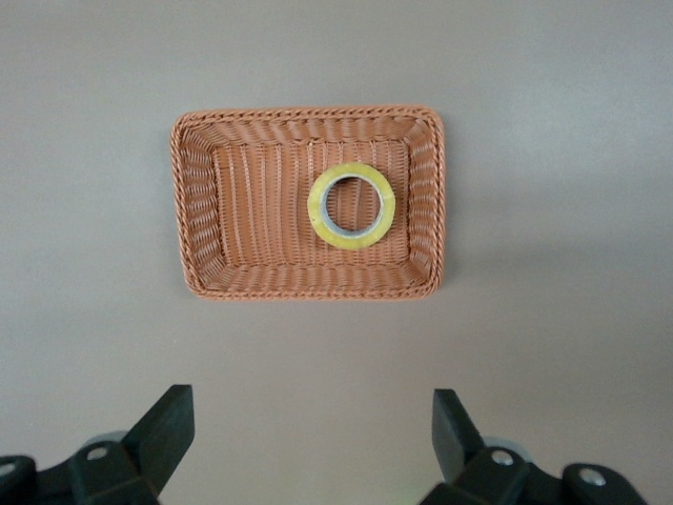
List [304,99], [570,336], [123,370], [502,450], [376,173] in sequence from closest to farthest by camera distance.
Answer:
[502,450]
[376,173]
[304,99]
[570,336]
[123,370]

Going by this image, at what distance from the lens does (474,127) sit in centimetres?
55.1

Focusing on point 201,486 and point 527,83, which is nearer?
point 527,83

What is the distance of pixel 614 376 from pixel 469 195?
354mm

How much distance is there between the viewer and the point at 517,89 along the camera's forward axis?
540mm

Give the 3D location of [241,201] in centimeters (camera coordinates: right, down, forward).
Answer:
(-14.0, -7.9, 58.1)

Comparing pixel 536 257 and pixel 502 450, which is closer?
pixel 502 450

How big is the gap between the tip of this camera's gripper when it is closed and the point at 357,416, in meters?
0.507

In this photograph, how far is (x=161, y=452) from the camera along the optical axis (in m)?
0.124

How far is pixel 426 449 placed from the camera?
640 mm

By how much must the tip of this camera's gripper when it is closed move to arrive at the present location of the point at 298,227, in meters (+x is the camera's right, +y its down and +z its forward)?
(-0.049, -0.104, 0.421)

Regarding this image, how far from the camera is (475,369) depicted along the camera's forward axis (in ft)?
2.010

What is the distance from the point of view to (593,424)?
62.1cm

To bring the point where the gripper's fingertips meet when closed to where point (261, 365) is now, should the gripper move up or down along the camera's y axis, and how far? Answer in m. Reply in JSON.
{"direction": "down", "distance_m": 0.105}

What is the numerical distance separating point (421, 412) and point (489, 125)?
43.4cm

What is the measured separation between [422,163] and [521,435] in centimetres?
44.5

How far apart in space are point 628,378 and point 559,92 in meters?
0.430

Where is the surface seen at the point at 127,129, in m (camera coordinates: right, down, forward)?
(-0.299, -0.179, 0.570)

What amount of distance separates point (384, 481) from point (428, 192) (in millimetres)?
465

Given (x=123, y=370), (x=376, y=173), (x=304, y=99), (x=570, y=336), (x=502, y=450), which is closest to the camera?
(x=502, y=450)

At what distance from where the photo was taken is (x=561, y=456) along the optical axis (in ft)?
2.074

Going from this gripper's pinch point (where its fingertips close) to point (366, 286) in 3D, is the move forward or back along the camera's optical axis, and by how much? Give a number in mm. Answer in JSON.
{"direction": "forward", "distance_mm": 387}

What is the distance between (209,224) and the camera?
0.573 meters

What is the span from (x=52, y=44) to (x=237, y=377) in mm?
537

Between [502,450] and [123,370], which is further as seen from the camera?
[123,370]

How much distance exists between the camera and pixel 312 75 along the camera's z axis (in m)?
0.547

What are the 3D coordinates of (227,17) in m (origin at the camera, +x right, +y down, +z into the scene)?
(-0.149, -0.319, 0.538)
